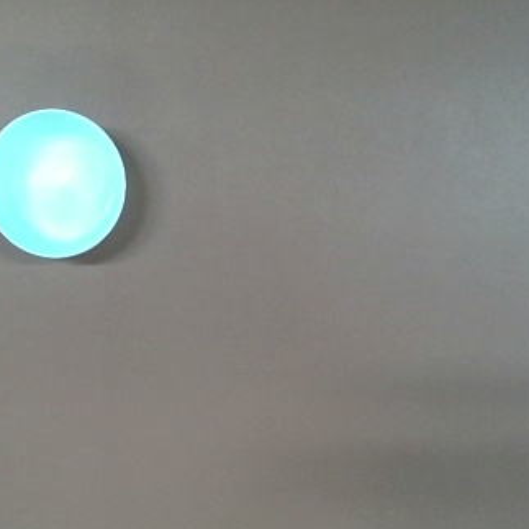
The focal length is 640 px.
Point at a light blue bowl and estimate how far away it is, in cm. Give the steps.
Position in the image: (51, 174)
Edge pixels: (54, 108), (54, 257)
Size in pixels = 257 - 108 = 149 px
Real size ≈ 12.2 cm
Distance from the camera = focal length · real size / size in pixels = 640 · 12.2 / 149 = 52.4 cm
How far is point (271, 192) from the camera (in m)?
0.556
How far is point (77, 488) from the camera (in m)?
0.609
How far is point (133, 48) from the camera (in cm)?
54.0
